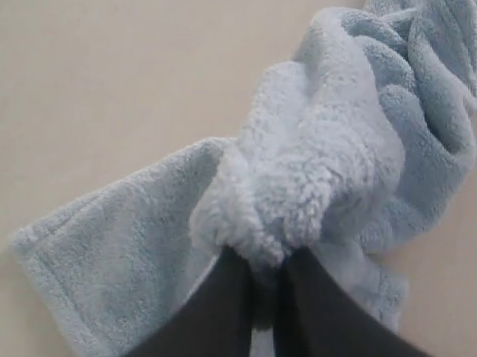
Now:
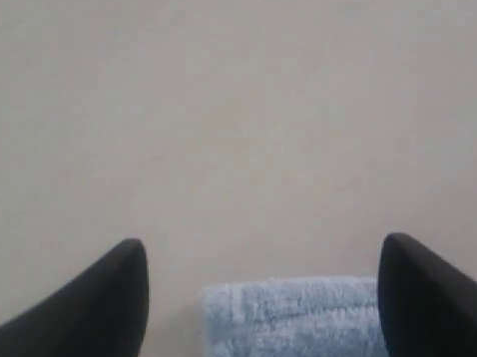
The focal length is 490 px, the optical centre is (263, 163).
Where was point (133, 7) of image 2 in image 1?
out of view
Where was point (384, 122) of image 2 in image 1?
[106, 139]
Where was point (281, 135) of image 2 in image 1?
[44, 166]
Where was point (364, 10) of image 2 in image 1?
[77, 73]
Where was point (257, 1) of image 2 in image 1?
[4, 84]
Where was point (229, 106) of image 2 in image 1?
[3, 159]
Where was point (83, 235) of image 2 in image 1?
out of view
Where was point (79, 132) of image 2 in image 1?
out of view
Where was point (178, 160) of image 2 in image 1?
out of view
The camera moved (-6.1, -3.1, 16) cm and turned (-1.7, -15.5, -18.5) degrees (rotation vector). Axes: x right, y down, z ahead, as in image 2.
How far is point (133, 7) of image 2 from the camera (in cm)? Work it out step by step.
Same point in image 1: out of view, so can't triangulate
Estimated depth ~ 28.5 cm
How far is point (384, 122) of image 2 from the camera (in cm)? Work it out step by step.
Same point in image 1: (106, 139)
Lens distortion: small
With the camera's turn undone = (106, 139) rotated by (1.7, 15.5, 18.5) degrees = (258, 100)
Parallax in x = 258 - 384 = -126 px
Pixels from centre = 258 - 263 = -5 px
Depth = (focal length * move right - pixels from centre * move ahead) / parallax = (490 * (-6.1) - (-5) * 16) / (-126) = (-2989 - (-80)) / (-126) = -2909 / (-126) = 23.1 cm
